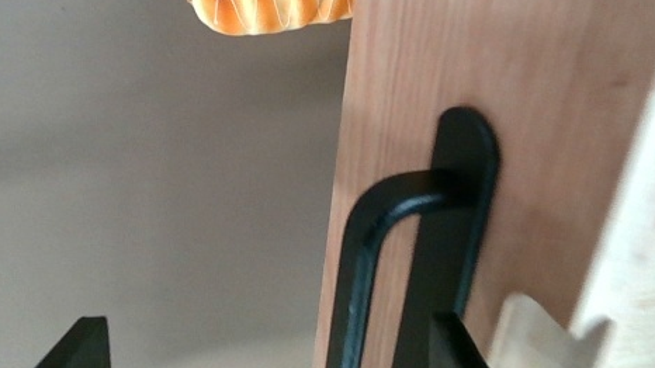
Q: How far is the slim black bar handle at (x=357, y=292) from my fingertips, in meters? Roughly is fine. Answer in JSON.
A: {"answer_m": 0.03}
